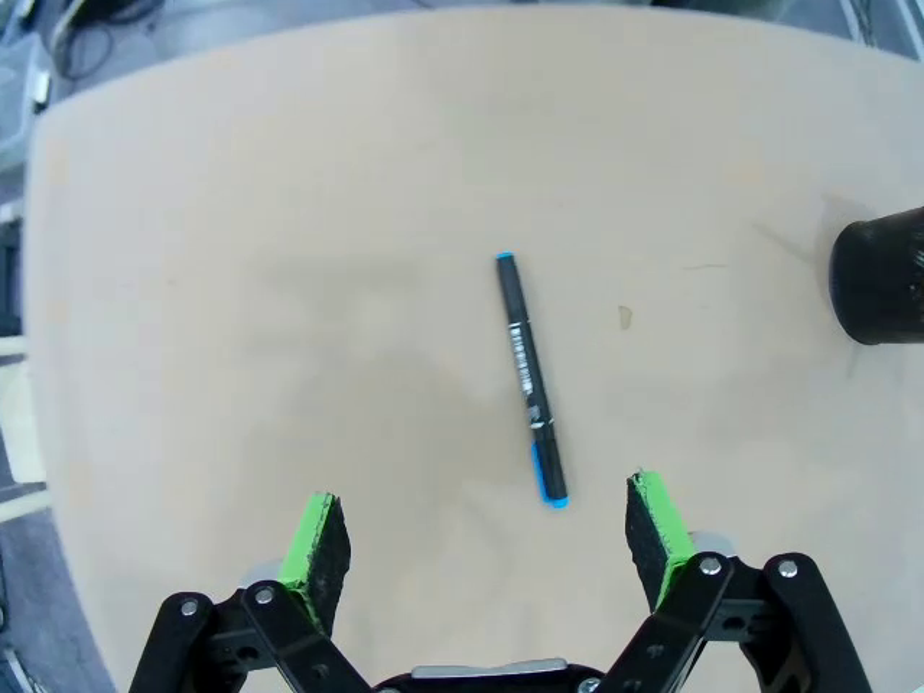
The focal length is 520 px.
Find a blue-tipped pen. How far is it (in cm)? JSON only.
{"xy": [527, 373], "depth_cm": 25.5}
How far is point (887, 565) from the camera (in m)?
0.276
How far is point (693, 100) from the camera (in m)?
0.261
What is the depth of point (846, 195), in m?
0.264
